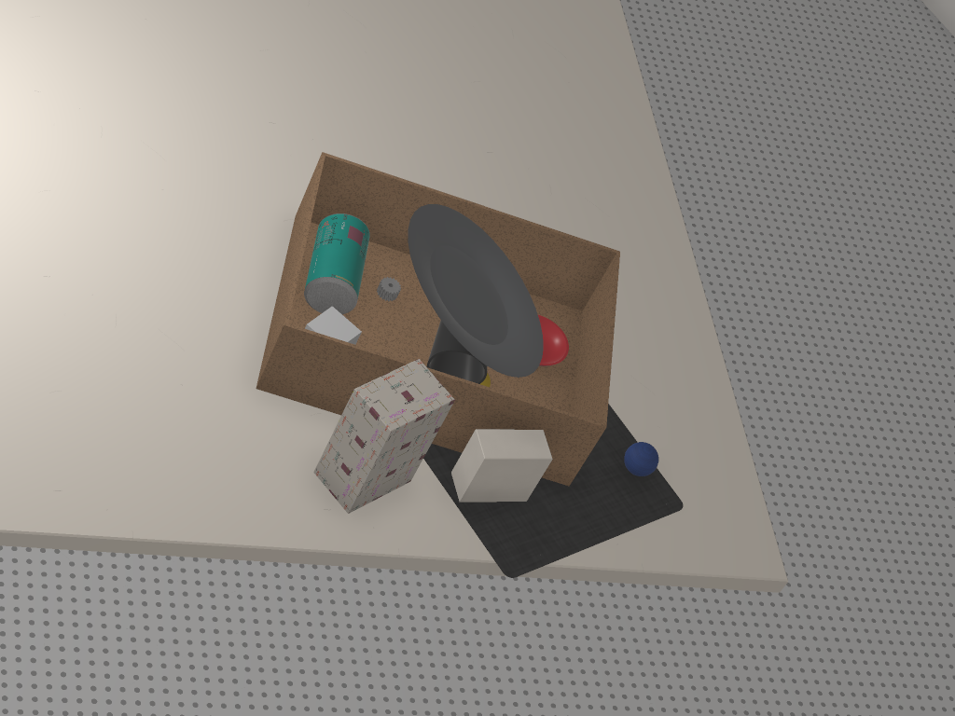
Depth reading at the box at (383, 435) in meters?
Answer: 2.4 metres
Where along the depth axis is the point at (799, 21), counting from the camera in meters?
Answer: 4.7 metres
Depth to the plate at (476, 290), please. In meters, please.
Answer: 2.7 metres
